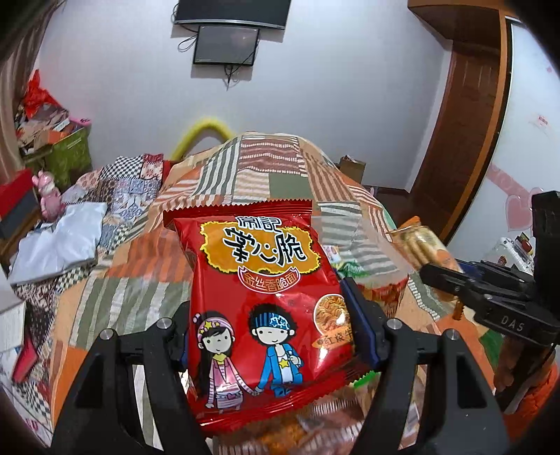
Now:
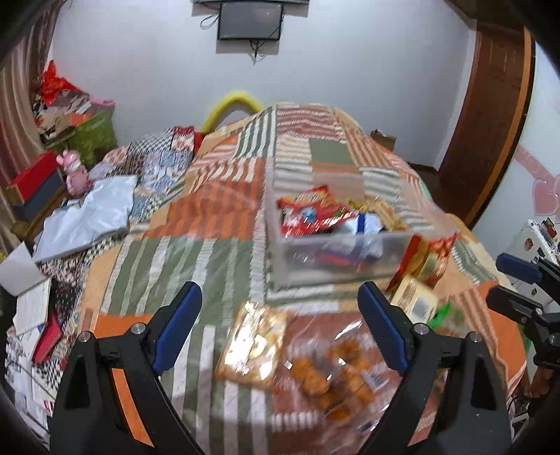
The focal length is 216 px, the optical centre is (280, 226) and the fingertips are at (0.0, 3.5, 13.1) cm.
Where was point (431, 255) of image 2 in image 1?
[377, 302]
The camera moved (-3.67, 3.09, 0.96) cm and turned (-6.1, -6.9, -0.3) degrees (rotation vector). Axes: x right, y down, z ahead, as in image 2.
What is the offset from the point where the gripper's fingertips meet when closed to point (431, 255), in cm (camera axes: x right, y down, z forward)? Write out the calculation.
Same point in image 1: (377, 302)
Lens distortion: too large to triangulate
Depth by eye ≈ 19.5 cm
Right of the camera ≈ 16.8 cm
Down from the camera ≈ 3.3 cm
Offset = (right, down, depth) − fingertips = (16.8, 3.3, 19.5) − (0.0, 3.5, 13.1) = (16.8, -0.2, 6.4) cm
Is that point where the fingertips would close? no
